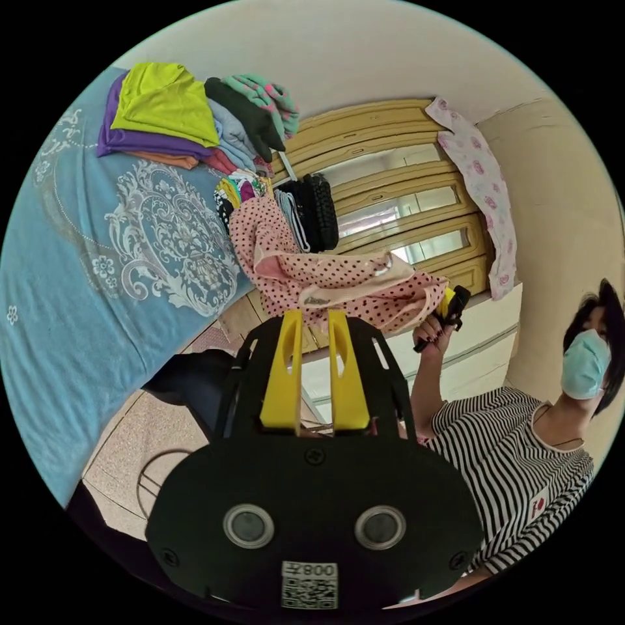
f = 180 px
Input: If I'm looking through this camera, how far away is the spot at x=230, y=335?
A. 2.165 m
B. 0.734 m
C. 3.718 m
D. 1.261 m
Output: D
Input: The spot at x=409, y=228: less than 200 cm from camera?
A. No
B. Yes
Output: B
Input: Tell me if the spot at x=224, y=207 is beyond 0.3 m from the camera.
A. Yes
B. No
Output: A
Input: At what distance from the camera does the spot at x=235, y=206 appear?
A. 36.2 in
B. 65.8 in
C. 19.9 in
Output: C
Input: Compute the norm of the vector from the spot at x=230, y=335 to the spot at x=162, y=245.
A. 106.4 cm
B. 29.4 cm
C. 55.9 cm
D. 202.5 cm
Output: A
